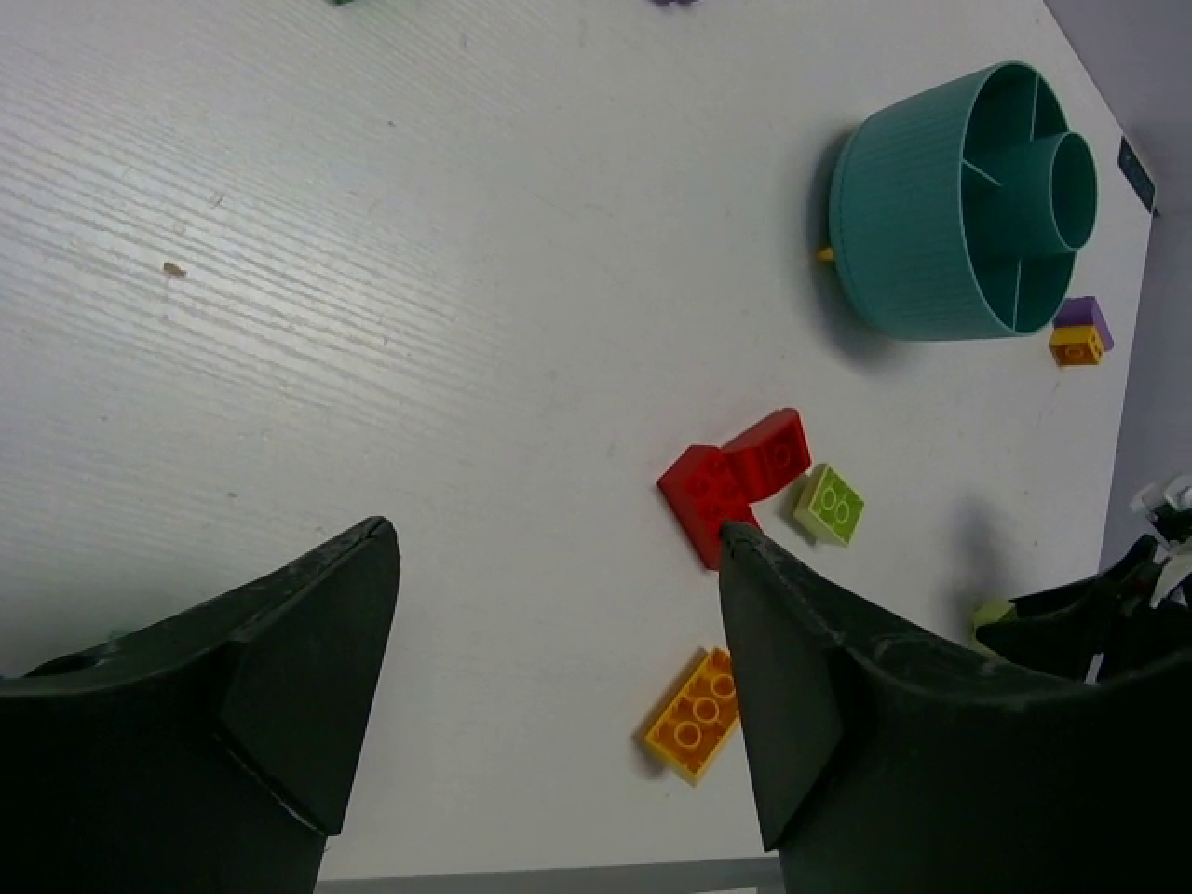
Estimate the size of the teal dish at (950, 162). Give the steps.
Real span ≈ 14.3 cm
Opposite edges: (920, 93), (1010, 336)
Span in the image = √((1010 − 920)² + (336 − 93)²) = 259 px
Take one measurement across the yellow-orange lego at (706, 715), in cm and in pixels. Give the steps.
Real span ≈ 3.1 cm
Opposite edges: (678, 694), (729, 733)
Span in the image = √((729 − 678)² + (733 − 694)²) = 64 px
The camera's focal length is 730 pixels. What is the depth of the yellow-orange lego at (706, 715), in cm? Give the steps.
Depth = focal length × real span ÷ span in the image = 730 × 3.1 ÷ 64 = 35.4 cm
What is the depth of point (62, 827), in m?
0.059
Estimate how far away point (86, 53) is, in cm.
22.9
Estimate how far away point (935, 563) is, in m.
0.547
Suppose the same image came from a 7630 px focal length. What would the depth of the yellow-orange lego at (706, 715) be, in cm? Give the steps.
Depth = focal length × real span ÷ span in the image = 7630 × 3.1 ÷ 64 = 369.6 cm
